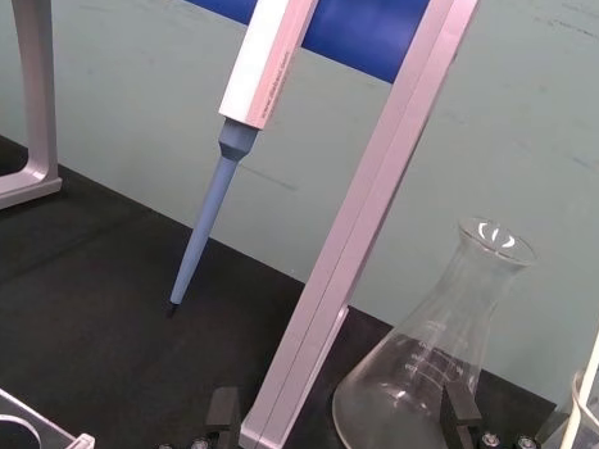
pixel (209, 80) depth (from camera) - 0.712 m
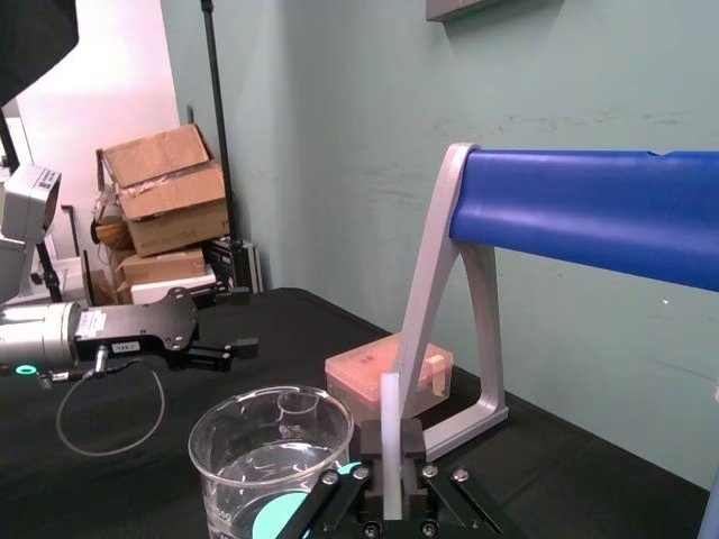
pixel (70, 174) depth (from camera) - 2.243 m
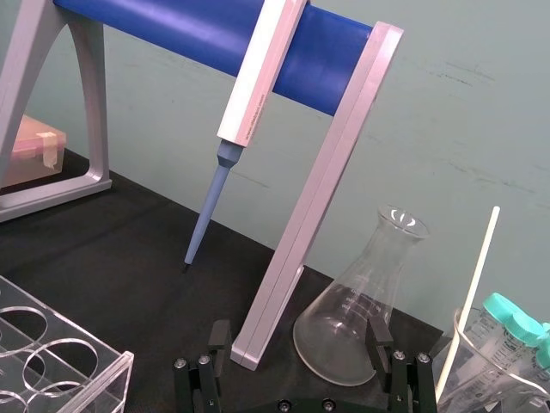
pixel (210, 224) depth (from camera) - 0.455 m
